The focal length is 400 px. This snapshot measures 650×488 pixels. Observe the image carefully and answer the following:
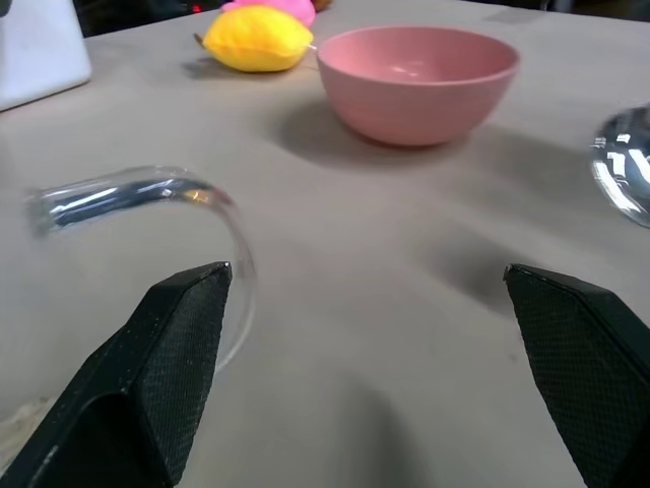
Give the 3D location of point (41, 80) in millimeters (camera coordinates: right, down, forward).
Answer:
(-249, -144, 347)

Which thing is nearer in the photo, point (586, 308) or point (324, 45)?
point (586, 308)

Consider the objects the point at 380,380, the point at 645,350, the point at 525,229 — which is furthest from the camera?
the point at 525,229

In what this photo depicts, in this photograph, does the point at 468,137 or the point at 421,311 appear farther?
the point at 468,137

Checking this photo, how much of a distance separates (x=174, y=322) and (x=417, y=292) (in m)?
0.11

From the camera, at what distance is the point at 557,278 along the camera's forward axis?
0.09m

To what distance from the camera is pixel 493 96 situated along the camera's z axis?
0.22 metres

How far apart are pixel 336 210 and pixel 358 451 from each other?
11.8 cm

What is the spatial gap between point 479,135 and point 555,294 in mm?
202

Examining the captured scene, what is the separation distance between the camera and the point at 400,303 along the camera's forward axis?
15.5 centimetres

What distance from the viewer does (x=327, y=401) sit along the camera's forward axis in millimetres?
123

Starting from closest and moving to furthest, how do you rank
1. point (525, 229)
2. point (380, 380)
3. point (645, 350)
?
point (645, 350) → point (380, 380) → point (525, 229)

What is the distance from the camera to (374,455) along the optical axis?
11.2cm

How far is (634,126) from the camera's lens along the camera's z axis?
0.14 m

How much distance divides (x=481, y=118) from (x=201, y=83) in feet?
0.84

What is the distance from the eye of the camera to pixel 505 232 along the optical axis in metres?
0.18

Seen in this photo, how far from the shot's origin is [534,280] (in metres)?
0.09

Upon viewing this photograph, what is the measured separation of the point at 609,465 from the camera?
0.06m

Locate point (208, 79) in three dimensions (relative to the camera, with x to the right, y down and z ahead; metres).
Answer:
(-0.109, -0.155, 0.374)

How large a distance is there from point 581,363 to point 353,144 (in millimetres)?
209

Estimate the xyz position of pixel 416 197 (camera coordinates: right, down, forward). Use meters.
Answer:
(0.048, -0.025, 0.210)
